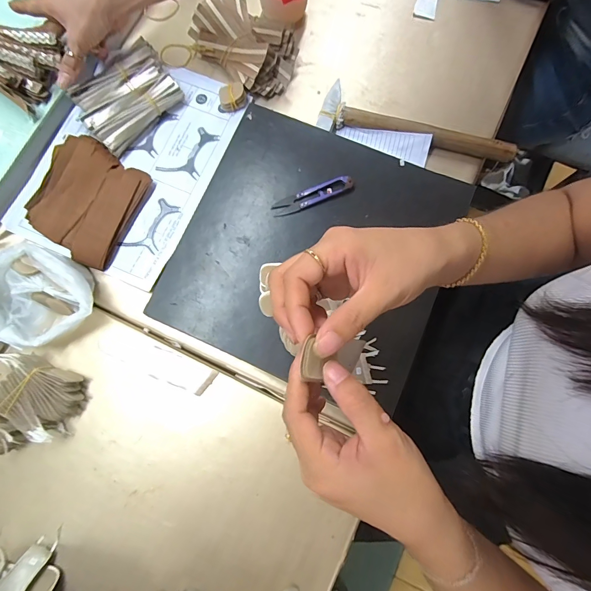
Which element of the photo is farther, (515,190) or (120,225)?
(515,190)

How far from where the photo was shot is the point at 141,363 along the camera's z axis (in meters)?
0.403

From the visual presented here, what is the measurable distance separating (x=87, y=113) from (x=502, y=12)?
0.599 meters

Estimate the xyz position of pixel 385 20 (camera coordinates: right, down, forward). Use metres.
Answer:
(0.129, -0.394, 0.490)

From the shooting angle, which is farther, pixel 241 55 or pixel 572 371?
pixel 241 55

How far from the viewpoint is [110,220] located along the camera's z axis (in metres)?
0.417

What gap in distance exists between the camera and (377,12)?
19.37 inches

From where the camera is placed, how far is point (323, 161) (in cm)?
42.9

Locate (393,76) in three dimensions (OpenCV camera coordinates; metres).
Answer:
(0.136, -0.306, 0.476)

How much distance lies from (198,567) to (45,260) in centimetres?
36.8

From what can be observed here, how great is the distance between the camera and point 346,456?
0.636 feet

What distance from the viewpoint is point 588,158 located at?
67.3cm

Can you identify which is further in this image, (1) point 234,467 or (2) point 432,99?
(2) point 432,99

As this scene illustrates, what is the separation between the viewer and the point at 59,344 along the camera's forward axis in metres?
0.411

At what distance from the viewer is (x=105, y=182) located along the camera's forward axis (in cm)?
42.3

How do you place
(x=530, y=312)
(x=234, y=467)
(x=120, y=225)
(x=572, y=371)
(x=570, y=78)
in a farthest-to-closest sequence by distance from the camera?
(x=570, y=78) > (x=120, y=225) > (x=234, y=467) > (x=530, y=312) > (x=572, y=371)

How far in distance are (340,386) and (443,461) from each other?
26.8 cm

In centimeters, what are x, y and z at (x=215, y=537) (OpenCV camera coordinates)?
(-8.5, 25.8, 36.4)

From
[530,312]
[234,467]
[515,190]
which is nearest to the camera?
[530,312]

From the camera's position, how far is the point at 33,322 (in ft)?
1.293

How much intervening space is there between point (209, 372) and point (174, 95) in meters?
0.363

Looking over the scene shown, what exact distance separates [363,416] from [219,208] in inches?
12.33

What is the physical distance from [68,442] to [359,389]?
36.3 cm
